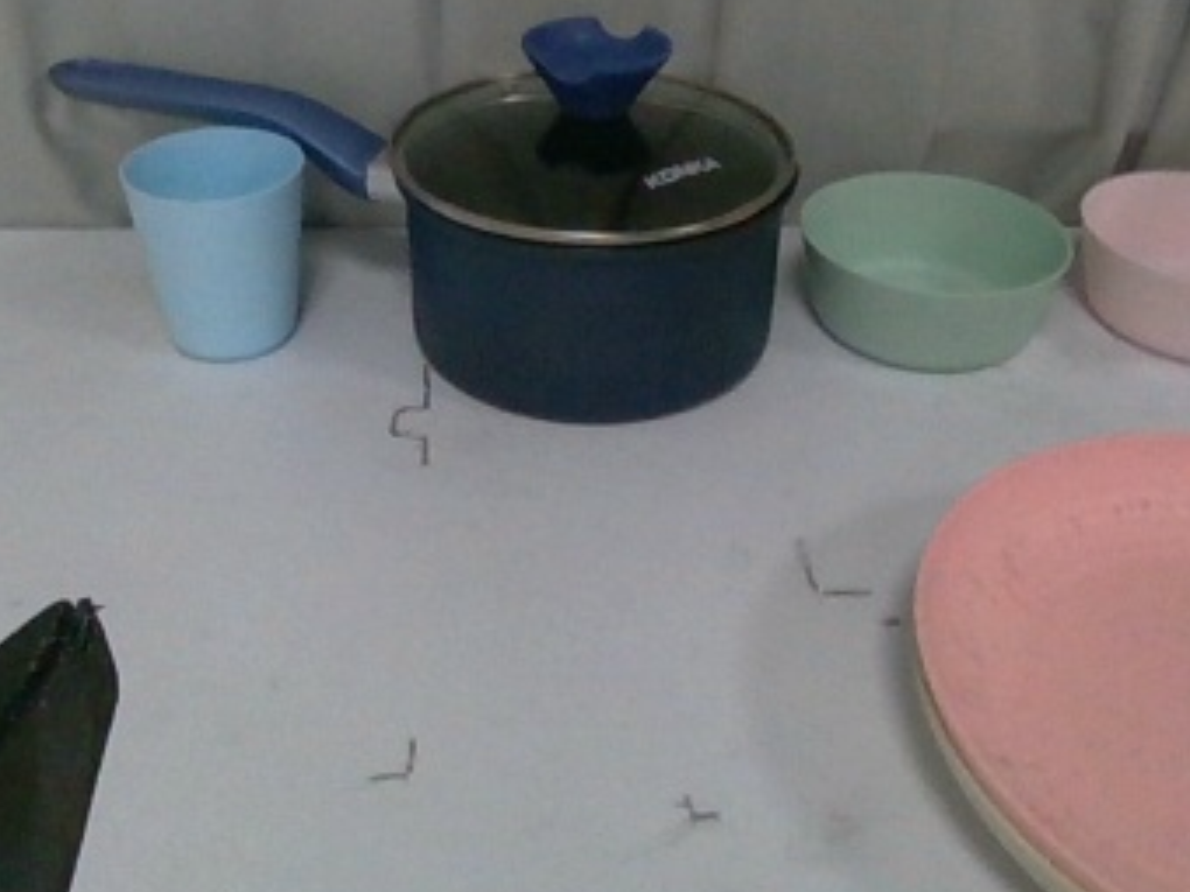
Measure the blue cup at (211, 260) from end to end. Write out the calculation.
Actual span: about 10.2 cm
Opposite edges: (211, 127), (211, 358)
Apparent span = 358 - 127 = 231 px
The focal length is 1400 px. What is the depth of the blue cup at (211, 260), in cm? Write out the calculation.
Distance from the camera = focal length * actual span / apparent span = 1400 * 10.2 / 231 = 61.8 cm
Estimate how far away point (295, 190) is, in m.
0.583
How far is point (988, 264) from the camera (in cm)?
65.2
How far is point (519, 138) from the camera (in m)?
0.585
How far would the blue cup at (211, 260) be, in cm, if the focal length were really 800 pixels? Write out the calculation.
Distance from the camera = focal length * actual span / apparent span = 800 * 10.2 / 231 = 35.3 cm
